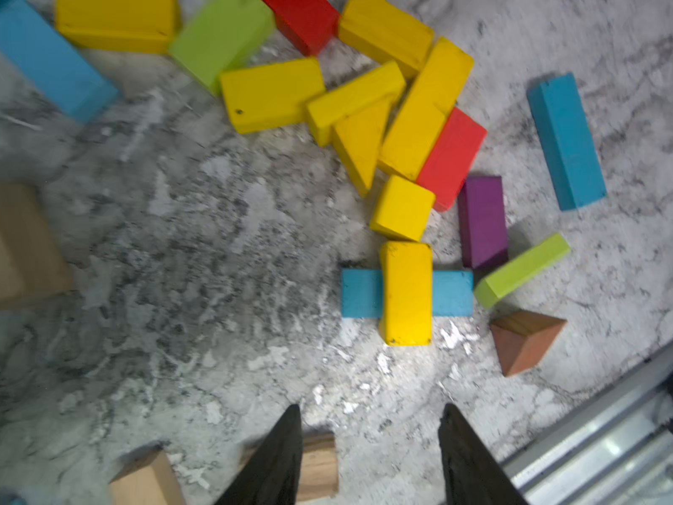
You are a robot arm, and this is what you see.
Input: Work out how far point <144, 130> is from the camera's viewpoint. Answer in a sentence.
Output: As far as I can tell, point <144, 130> is 7.3 inches from the camera.
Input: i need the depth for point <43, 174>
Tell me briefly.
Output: The image puts point <43, 174> at a depth of 7.3 inches.
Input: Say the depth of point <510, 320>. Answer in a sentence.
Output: The estimated depth of point <510, 320> from the camera is 7.2 inches.
